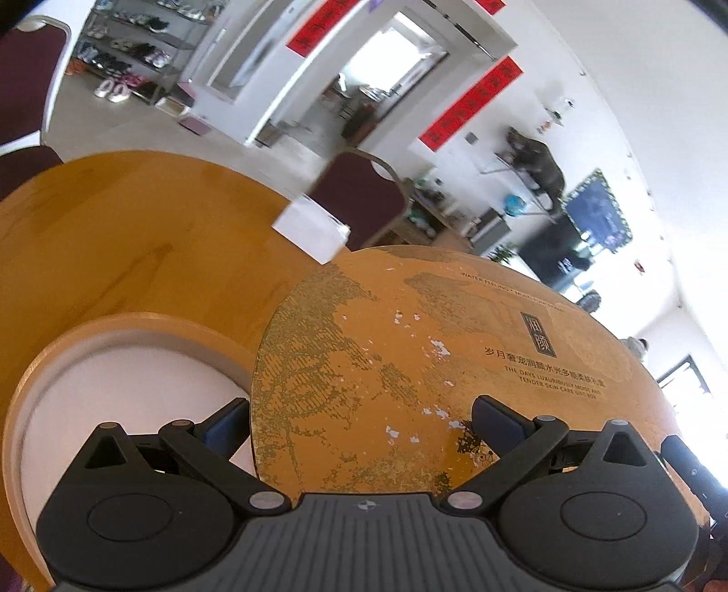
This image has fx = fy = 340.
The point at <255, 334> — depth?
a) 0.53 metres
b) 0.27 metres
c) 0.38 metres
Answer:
a
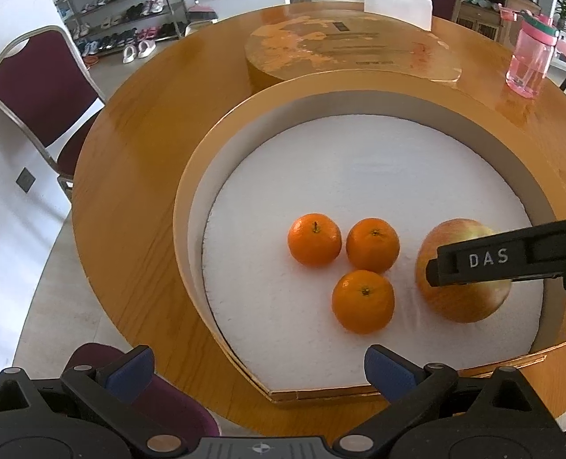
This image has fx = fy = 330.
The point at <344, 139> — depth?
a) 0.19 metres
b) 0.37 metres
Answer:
b
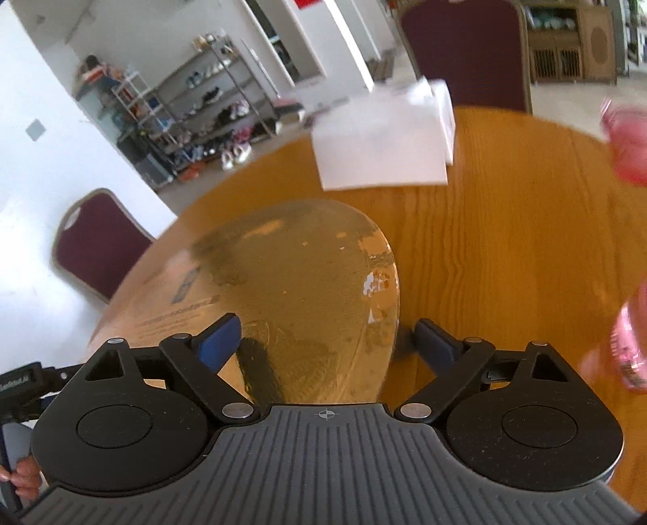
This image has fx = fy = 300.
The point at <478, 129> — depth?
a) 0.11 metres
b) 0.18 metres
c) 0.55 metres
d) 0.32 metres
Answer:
d
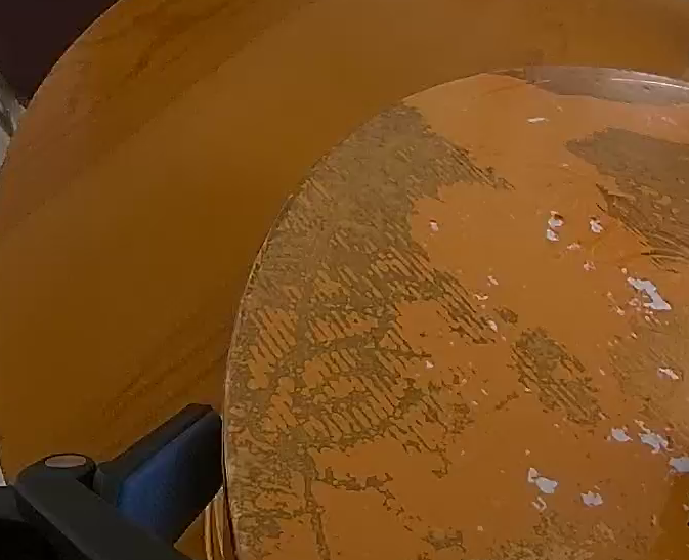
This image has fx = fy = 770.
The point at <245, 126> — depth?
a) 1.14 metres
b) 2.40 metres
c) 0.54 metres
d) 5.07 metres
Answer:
c
